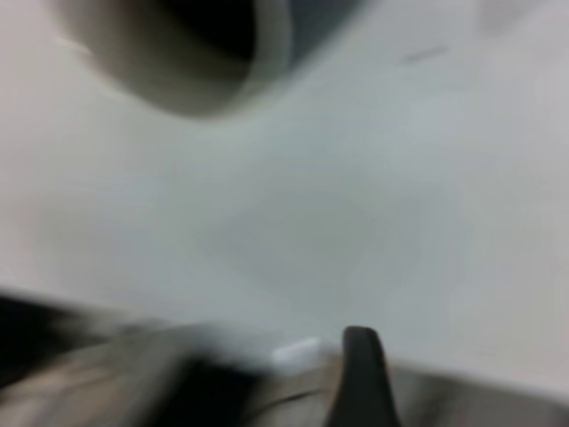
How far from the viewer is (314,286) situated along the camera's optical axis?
369 mm

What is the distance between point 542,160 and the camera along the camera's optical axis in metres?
0.239

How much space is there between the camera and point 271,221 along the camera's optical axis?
345mm

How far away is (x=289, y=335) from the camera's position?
1.392 ft

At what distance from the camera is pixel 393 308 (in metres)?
0.348

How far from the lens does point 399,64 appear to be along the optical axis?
0.237 meters

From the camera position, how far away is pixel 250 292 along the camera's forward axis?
16.05 inches

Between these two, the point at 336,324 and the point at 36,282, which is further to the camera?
the point at 36,282

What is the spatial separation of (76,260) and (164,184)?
0.180 meters

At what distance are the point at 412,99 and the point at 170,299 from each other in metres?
0.299

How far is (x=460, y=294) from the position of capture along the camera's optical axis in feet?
1.029

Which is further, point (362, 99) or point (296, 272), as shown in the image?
point (296, 272)

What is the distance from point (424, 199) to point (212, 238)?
6.39 inches

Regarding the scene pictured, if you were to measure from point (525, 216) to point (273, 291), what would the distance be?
0.618ft

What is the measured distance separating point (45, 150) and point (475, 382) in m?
0.342

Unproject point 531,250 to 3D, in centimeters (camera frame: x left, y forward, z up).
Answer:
(-12.6, 27.3, -1.6)

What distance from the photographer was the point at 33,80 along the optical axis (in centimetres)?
35.5

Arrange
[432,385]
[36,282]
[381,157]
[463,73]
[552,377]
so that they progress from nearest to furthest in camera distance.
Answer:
[463,73] → [381,157] → [552,377] → [432,385] → [36,282]

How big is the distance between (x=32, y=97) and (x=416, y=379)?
0.328 metres

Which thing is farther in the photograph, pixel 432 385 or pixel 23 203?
pixel 23 203

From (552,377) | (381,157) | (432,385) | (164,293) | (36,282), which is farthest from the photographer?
(36,282)

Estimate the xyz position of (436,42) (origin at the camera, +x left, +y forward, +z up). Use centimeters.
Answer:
(-6.4, 22.3, 7.2)

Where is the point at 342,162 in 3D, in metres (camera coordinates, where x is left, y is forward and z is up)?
(-0.034, 0.288, 0.030)
